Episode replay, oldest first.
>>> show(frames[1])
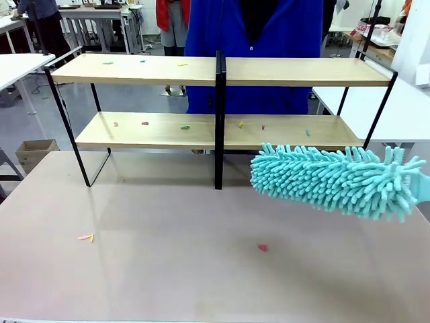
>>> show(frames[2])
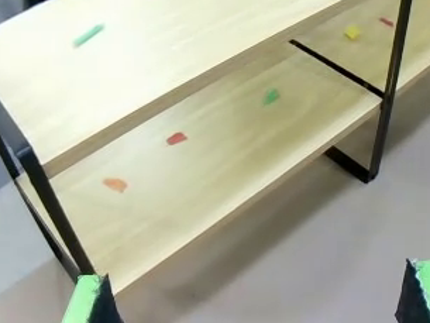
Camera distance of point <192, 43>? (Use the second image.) The range from the camera to point <192, 43> is 39.4 cm.
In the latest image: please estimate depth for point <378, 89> Relative to the camera, point <378, 89> sits at a depth of 60.9 cm.
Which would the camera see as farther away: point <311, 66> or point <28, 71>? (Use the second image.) Between point <311, 66> and point <28, 71>, the object deeper in the scene is point <311, 66>.
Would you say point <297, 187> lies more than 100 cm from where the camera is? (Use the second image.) no
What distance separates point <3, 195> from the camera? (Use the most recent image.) The image puts point <3, 195> at a depth of 185.4 cm.
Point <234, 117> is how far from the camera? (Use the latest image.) The distance from the camera to point <234, 117> is 59.7 cm.
